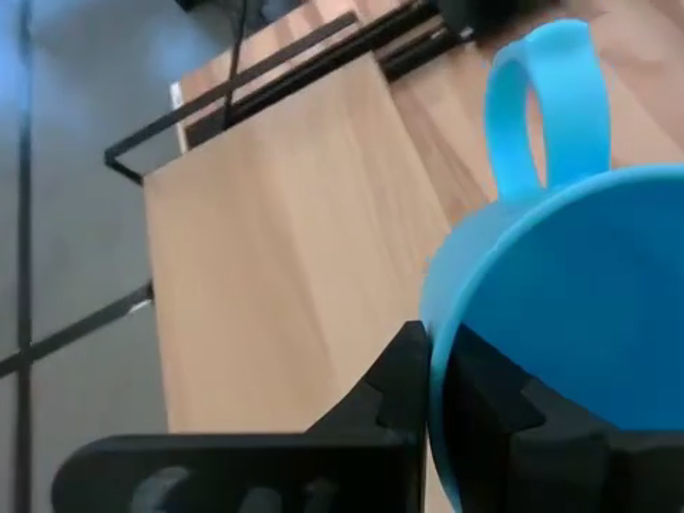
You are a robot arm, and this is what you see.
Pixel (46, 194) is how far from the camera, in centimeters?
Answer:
213.7 cm.
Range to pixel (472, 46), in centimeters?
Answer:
46.9 cm.
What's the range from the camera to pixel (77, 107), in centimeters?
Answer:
228.8 cm.
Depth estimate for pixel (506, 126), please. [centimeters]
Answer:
13.4 cm.
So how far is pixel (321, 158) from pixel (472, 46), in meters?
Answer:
0.273 m.
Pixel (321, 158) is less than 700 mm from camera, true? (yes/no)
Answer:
Yes.
